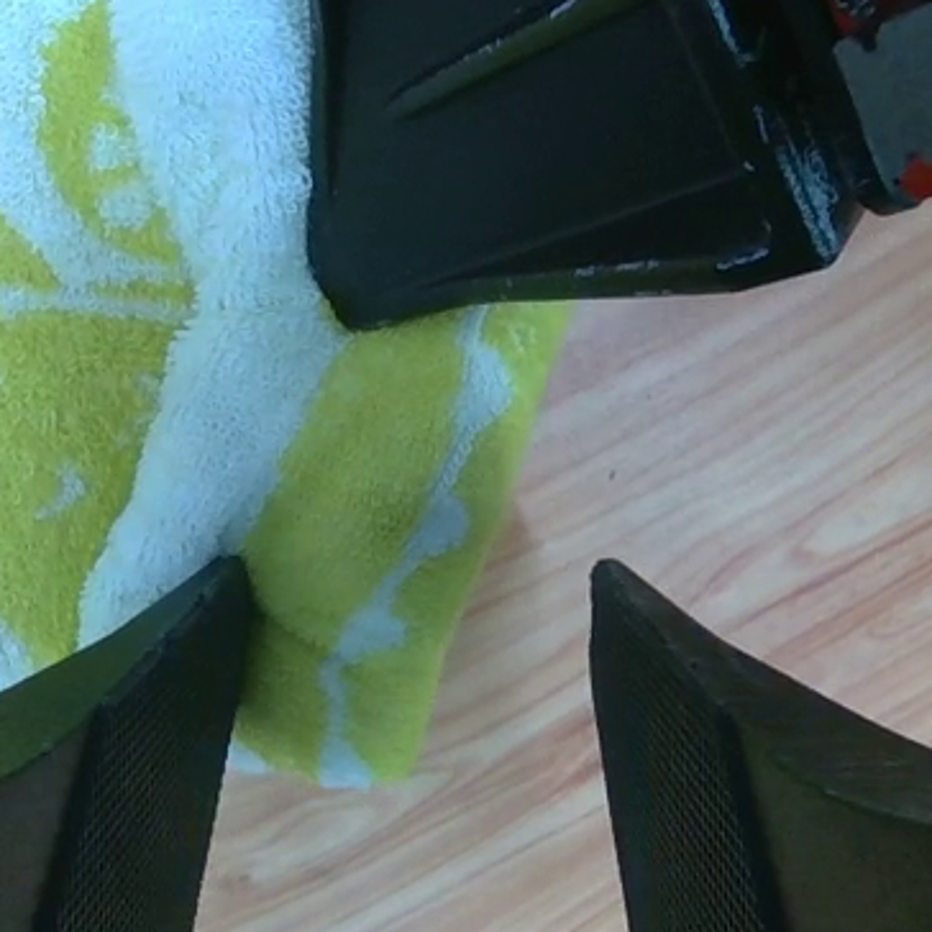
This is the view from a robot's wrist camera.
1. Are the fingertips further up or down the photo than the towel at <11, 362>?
Down.
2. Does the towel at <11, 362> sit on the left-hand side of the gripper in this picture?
Yep.
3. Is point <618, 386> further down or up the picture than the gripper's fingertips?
Up.
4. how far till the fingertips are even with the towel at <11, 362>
Roughly 22 mm.
